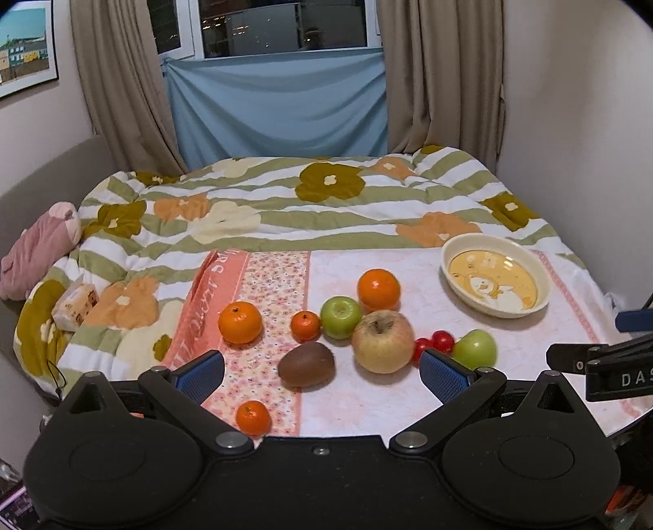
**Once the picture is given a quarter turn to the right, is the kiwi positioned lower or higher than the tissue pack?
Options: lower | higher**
lower

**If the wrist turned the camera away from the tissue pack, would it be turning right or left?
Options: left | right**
right

